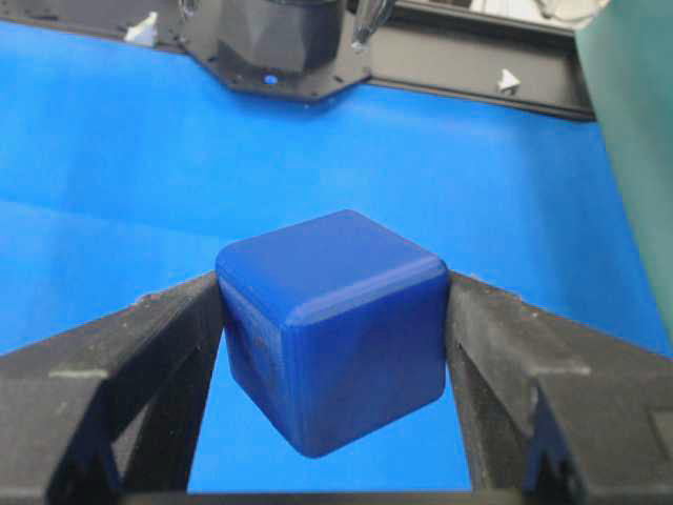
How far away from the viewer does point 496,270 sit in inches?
23.42

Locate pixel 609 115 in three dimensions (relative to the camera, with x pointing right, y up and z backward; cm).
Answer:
(29.4, 15.5, -72.6)

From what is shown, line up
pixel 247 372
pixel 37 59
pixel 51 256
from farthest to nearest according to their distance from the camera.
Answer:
1. pixel 37 59
2. pixel 51 256
3. pixel 247 372

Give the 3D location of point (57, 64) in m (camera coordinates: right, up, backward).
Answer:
(-0.258, 0.184, -0.638)

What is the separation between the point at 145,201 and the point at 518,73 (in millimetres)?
450

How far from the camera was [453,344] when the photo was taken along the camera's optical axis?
13.2cm

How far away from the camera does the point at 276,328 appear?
0.126 m

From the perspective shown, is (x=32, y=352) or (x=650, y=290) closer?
(x=32, y=352)

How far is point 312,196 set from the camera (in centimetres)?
60.7

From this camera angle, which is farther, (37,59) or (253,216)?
(37,59)

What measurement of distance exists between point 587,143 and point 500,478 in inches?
26.39

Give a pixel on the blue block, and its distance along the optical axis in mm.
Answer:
(331, 327), 125 mm

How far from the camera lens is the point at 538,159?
68.9 centimetres

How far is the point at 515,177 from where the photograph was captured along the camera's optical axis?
2.189 ft

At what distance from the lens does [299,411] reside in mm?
133

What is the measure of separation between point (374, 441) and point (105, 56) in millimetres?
445

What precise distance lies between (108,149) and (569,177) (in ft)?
1.442

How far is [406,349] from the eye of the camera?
139mm
